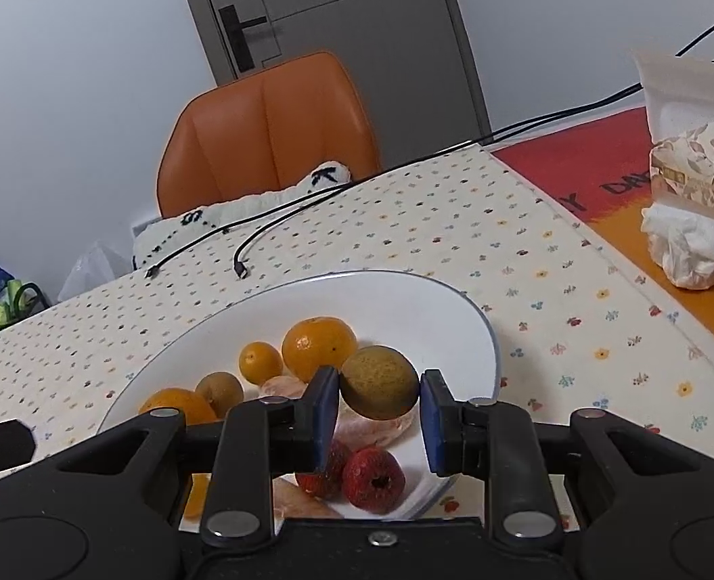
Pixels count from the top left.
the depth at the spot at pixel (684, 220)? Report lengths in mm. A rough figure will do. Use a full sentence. The image puts the spot at pixel (684, 220) at a depth of 232 mm.
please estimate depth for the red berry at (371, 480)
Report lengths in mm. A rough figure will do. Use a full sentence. From where the picture was taken, the red berry at (371, 480) is about 183 mm away.
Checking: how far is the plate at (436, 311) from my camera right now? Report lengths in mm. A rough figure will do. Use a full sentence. Seen from the camera, the plate at (436, 311) lies at a depth of 254 mm.
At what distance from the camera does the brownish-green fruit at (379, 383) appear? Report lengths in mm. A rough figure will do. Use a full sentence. The range from the camera to the brownish-green fruit at (379, 383) is 129 mm.
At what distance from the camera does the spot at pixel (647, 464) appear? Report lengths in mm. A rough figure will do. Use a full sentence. The image puts the spot at pixel (647, 464) at a depth of 73 mm.
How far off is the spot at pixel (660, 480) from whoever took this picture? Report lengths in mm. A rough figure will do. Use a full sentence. The spot at pixel (660, 480) is at a depth of 61 mm.
